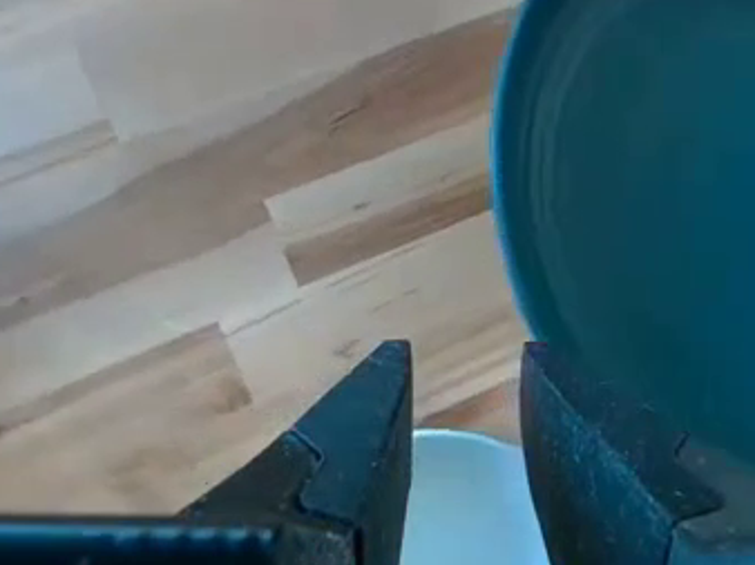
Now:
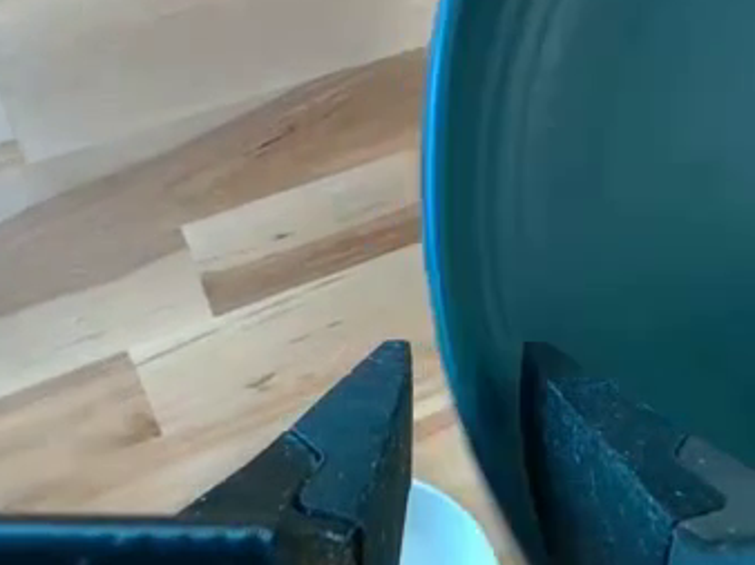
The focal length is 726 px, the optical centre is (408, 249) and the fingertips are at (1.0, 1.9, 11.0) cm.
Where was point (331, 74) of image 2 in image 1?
[404, 45]
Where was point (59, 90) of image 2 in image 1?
[146, 73]
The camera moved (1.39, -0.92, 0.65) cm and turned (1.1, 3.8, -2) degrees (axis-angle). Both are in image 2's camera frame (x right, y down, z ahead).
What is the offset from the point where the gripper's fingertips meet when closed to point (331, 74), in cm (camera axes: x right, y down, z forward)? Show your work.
Same point in image 1: (404, 45)
Lens distortion: small
Corrected for the turn = (404, 45) rotated by (-1.1, -3.8, 2) degrees = (363, 59)
Parallax in x = 363 - 331 = 32 px
Pixels from centre = 363 - 408 = -45 px
Depth = (focal length · move right - pixels from centre · move ahead) / parallax = (726 · 1.39 - (-45) · 0.65) / 32 = (1009.14 - (-29.25)) / 32 = 1038.39 / 32 = 32.4 cm
Right of the camera = (x - centre x) · depth / focal length = (331 - 408) · 32.4 / 726 = -3.4 cm
Down from the camera = (y - centre y) · depth / focal length = (74 - 249) · 32.4 / 726 = -7.8 cm
Offset = (right, down, depth) - fingertips = (-3.4, -7.8, 32.4) - (1.0, 1.9, 11.0) = (-4.4, -9.7, 21.4) cm
Between the fingers? no
